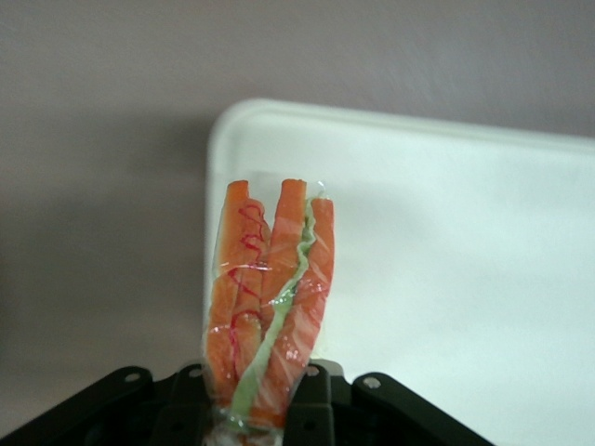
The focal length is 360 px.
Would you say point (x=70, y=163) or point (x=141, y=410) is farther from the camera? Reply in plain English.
Ranking point (x=70, y=163) and point (x=141, y=410) by depth, the farther comes out as point (x=70, y=163).

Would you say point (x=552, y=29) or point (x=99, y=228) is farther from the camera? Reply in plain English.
Ranking point (x=552, y=29) and point (x=99, y=228) by depth, the farther comes out as point (x=99, y=228).

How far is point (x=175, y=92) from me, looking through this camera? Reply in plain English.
Point (x=175, y=92) lies at roughly 0.231m from the camera.

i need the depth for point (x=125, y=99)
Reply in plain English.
Point (x=125, y=99) appears at a camera distance of 0.234m.

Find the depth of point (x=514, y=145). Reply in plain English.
Point (x=514, y=145) lies at roughly 0.230m from the camera.

